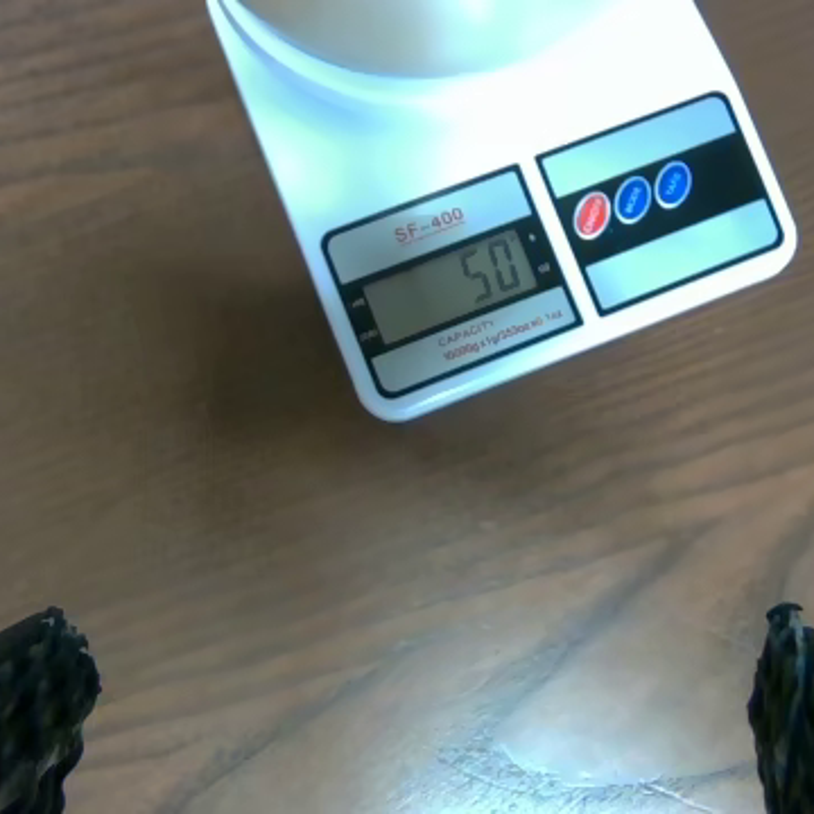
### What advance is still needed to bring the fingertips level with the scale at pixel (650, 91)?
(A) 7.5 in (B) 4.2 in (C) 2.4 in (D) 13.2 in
(A) 7.5 in

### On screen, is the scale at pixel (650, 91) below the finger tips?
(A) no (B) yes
(A) no

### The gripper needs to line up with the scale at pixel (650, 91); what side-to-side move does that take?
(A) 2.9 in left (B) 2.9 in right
(B) 2.9 in right

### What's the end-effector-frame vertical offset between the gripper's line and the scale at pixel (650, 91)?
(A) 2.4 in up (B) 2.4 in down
(A) 2.4 in up

